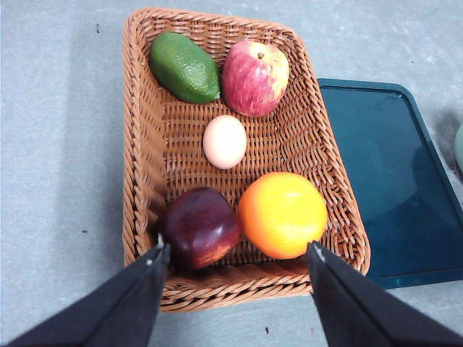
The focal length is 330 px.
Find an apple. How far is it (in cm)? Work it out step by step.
Location: (255, 77)
Opposite edges: (245, 115), (263, 44)
Size in the image = √((263 - 245)² + (115 - 44)²) = 73 px
Real size ≈ 7.5 cm
Distance from the camera = focal length × real size / size in the image = 330 × 7.5 / 73 = 33.9 cm
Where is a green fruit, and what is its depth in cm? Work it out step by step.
Location: (183, 66)
Opposite edges: (152, 43), (219, 96)
Size in the image = √((219 - 152)² + (96 - 43)²) = 85 px
Real size ≈ 8.4 cm
Distance from the camera = focal length × real size / size in the image = 330 × 8.4 / 85 = 32.6 cm
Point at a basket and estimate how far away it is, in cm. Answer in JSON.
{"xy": [145, 181], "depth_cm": 26.8}
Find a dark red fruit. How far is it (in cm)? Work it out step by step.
Location: (198, 227)
Opposite edges: (179, 196), (217, 260)
Size in the image = √((217 - 179)² + (260 - 196)²) = 74 px
Real size ≈ 5.8 cm
Distance from the camera = focal length × real size / size in the image = 330 × 5.8 / 74 = 25.9 cm
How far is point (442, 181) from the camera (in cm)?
41.9
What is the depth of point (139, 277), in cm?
9.7
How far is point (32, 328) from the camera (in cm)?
7.3
